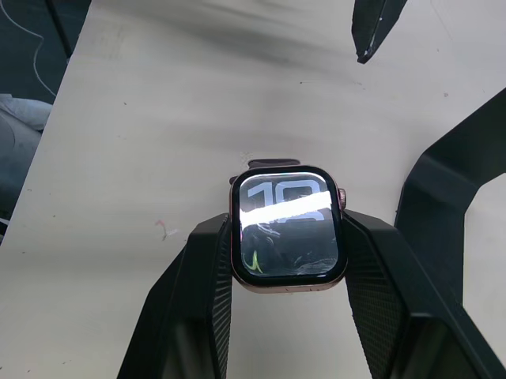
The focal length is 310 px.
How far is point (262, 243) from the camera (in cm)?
8.9
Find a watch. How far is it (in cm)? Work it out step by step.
Location: (287, 204)
Endpoints: (232, 226), (341, 225)
Span in pixels = √((341 − 232)² + (226 − 225)²) = 109 px
Actual span ≈ 3.2 cm
Distance from the camera = focal length × actual span ÷ span in pixels = 310 × 3.2 ÷ 109 = 9.1 cm
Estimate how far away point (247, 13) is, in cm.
27.9
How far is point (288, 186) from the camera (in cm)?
9.8
